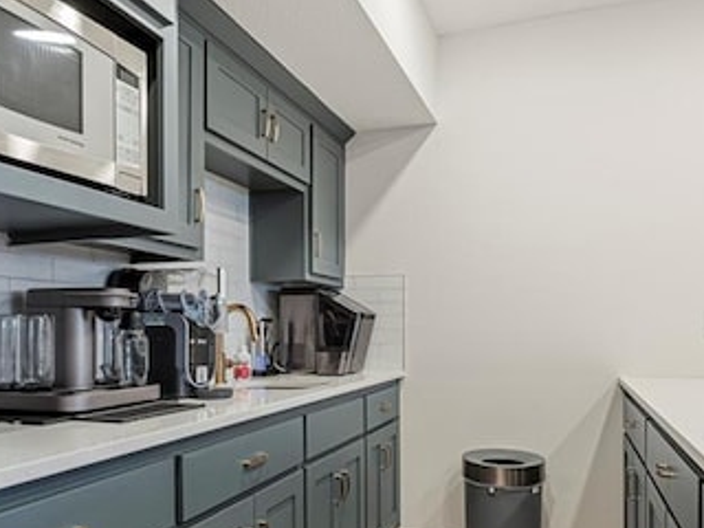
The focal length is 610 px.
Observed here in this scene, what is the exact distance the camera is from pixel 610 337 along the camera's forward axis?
2.74 meters

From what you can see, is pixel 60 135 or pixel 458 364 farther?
pixel 458 364

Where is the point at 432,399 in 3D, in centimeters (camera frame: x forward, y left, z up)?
(304, -42, -70)

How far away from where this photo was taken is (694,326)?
8.57 ft

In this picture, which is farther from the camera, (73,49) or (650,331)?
(650,331)

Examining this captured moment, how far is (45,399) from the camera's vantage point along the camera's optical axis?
1.47 metres

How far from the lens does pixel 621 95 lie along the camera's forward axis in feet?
9.34

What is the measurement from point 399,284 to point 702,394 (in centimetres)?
156

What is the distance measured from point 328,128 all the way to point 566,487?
2102mm

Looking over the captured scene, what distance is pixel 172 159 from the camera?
1679 millimetres

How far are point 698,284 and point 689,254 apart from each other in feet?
0.47

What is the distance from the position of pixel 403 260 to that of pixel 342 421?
1.10m

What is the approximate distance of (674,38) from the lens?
2790 mm

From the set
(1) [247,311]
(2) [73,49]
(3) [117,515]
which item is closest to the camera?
(3) [117,515]

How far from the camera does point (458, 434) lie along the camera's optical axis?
9.74 ft

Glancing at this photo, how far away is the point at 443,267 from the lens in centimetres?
308

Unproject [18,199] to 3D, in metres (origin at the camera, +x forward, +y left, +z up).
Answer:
(1.26, 0.65, 0.12)

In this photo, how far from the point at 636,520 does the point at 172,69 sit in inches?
83.8

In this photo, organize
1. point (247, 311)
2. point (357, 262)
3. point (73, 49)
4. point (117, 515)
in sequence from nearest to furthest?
point (117, 515) < point (73, 49) < point (247, 311) < point (357, 262)

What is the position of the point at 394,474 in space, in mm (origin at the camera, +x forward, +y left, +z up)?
(2916, -219, -1045)

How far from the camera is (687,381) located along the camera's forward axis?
2.41m

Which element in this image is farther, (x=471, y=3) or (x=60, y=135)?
(x=471, y=3)

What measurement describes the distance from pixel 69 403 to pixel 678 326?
2440 millimetres
